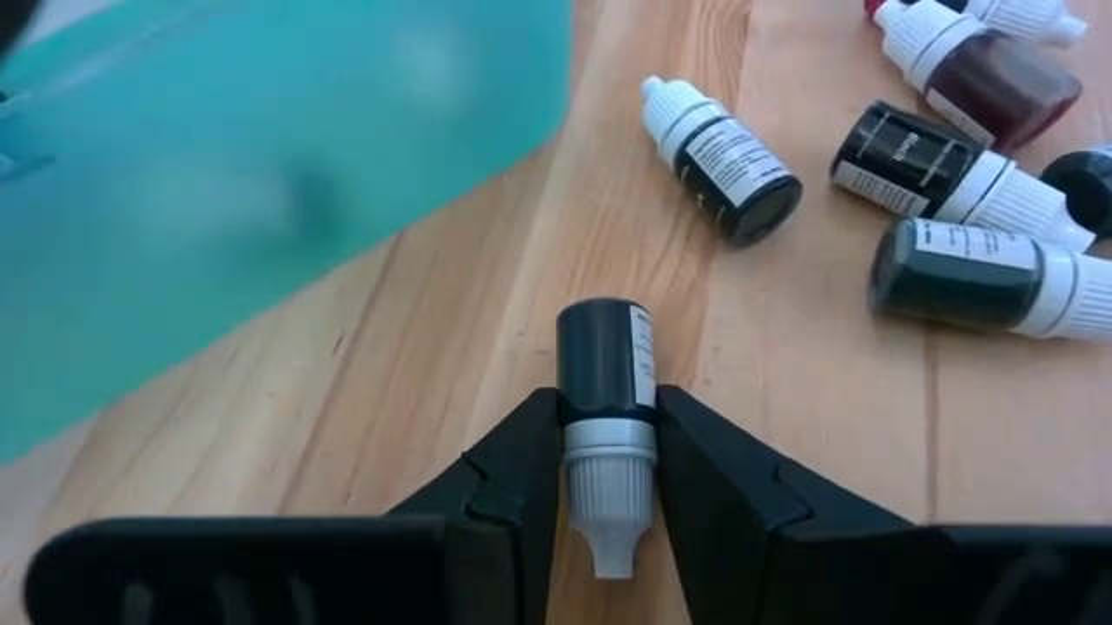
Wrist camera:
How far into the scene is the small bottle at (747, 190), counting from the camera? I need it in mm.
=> Approximately 114 mm.
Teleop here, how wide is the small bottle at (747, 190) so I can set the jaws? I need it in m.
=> 0.018 m or so.
